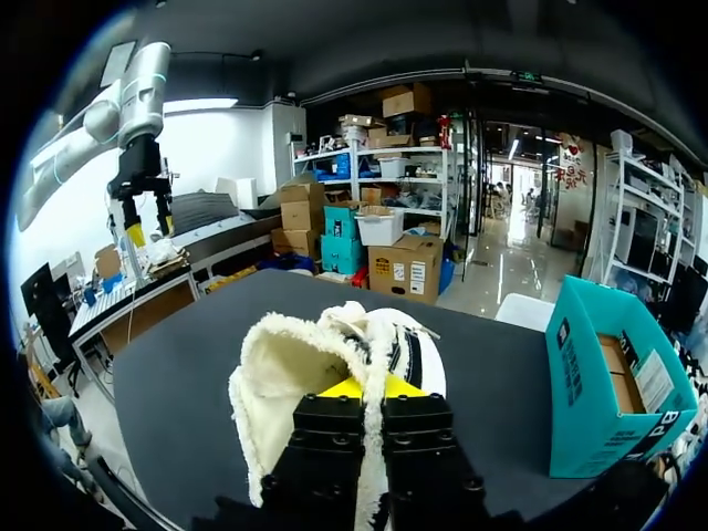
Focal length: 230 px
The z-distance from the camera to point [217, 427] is 0.24 meters.
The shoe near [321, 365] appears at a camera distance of 0.13 meters.
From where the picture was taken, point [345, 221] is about 1.67 meters away.
